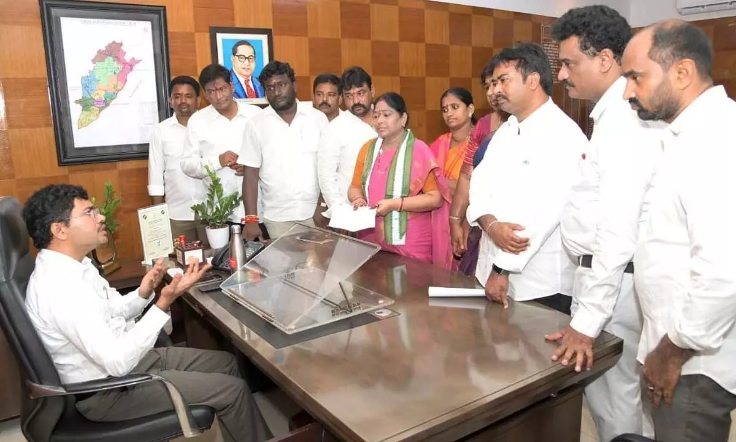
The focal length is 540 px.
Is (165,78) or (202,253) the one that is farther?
(165,78)

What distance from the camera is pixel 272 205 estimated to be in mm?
3477

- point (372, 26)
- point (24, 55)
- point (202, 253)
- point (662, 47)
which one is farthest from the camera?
point (372, 26)

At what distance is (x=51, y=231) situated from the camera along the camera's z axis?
183cm

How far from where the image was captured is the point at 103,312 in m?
1.77

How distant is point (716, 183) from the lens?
4.03 ft

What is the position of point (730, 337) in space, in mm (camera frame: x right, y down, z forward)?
(928, 299, 1389)

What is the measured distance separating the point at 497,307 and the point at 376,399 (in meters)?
0.71

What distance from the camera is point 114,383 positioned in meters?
1.68

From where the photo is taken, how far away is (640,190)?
1.54 metres

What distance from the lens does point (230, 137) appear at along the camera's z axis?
3633mm

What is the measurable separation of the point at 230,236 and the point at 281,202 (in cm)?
75

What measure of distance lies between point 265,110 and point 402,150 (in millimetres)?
1112

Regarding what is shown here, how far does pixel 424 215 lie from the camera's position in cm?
280

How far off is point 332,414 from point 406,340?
439mm

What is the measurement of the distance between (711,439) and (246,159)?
2790mm

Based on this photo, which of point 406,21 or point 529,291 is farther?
point 406,21

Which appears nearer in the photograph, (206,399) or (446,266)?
(206,399)

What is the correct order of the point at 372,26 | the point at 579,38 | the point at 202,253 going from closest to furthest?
the point at 579,38
the point at 202,253
the point at 372,26

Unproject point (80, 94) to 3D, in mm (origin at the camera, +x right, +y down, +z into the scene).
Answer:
(-1850, -814, 3486)

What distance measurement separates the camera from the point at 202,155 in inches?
141

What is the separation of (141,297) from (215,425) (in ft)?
2.98

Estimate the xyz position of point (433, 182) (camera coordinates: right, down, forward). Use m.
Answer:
(0.33, -0.20, 2.77)
